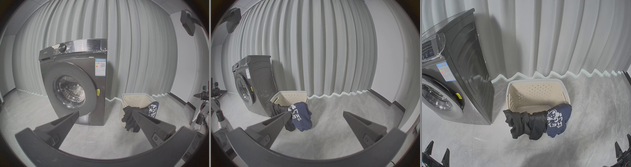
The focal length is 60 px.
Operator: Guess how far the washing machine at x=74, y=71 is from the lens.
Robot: 31.1 centimeters
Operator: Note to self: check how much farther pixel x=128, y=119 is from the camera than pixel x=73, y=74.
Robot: 10.8 centimeters
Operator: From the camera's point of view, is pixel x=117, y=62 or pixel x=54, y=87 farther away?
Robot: pixel x=117, y=62
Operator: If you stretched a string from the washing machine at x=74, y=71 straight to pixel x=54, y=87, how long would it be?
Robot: 27.0 centimeters
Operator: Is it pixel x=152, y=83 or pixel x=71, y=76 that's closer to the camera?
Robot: pixel x=71, y=76
